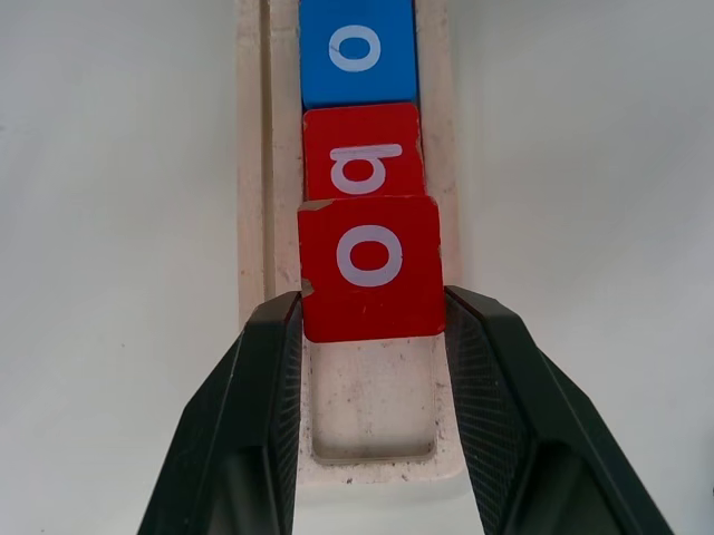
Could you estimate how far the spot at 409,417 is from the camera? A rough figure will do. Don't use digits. eleven centimetres
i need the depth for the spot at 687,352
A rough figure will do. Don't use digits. thirteen centimetres
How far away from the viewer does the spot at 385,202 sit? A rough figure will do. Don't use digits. ten centimetres
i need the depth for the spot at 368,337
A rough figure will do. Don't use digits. nine centimetres
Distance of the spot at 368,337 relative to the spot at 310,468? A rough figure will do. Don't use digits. four centimetres
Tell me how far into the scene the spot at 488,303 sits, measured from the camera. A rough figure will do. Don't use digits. nine centimetres
